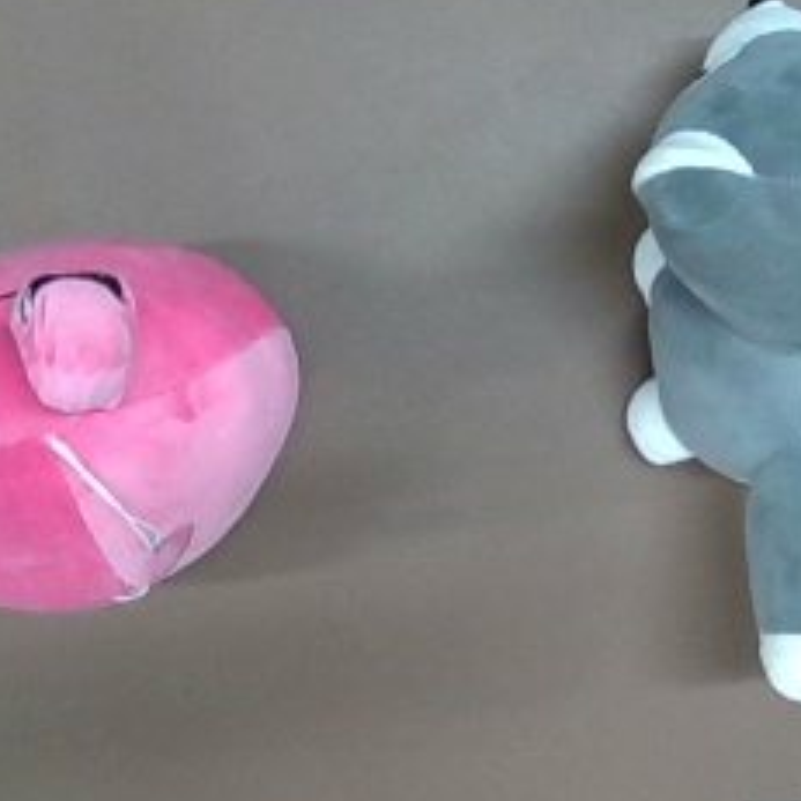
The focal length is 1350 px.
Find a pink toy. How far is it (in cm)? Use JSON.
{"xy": [53, 424], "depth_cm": 46.2}
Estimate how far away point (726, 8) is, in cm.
60.4
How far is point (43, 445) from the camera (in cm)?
46.5
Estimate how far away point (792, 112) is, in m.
0.46
